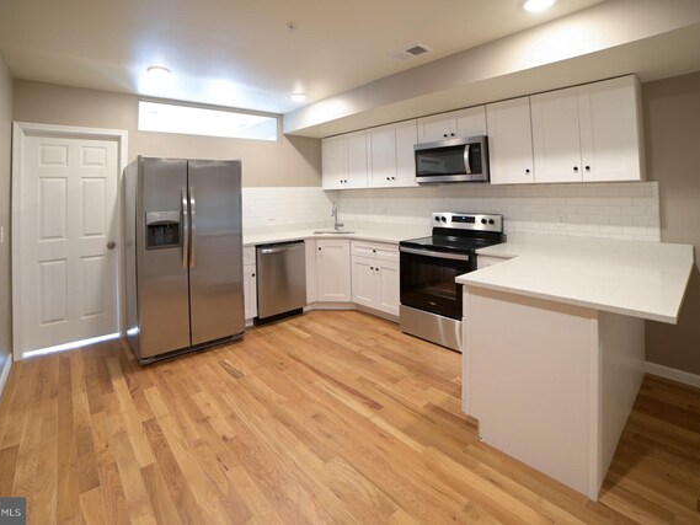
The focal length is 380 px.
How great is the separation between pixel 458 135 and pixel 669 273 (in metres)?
2.03

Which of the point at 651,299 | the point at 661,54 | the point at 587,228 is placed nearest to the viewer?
the point at 651,299

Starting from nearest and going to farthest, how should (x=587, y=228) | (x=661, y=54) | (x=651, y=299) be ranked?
(x=651, y=299) < (x=661, y=54) < (x=587, y=228)

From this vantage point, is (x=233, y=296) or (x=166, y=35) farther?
(x=233, y=296)

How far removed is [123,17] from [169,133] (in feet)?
5.78

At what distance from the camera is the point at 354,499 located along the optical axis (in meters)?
1.70

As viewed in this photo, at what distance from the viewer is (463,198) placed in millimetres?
3906

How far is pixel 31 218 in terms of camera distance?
328 cm

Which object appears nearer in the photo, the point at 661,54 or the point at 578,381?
the point at 578,381

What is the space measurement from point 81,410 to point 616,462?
3145 mm

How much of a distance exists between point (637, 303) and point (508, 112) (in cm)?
218

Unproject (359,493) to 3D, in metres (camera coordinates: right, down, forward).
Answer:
(0.04, 1.06, 1.73)

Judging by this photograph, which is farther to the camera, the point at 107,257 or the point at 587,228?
the point at 107,257

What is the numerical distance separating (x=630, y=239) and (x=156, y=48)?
12.3 feet

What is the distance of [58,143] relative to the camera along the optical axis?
11.1 ft

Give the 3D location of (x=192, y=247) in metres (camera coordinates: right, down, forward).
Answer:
(-1.38, -0.13, 3.24)

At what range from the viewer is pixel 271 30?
2.50m

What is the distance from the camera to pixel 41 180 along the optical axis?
331 centimetres

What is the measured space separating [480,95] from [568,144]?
786mm

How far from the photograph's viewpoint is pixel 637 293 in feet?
5.52

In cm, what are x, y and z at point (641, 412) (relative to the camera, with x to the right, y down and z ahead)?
(180, 93, 240)

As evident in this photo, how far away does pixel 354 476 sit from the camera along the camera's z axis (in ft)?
6.05

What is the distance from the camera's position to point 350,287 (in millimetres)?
4457
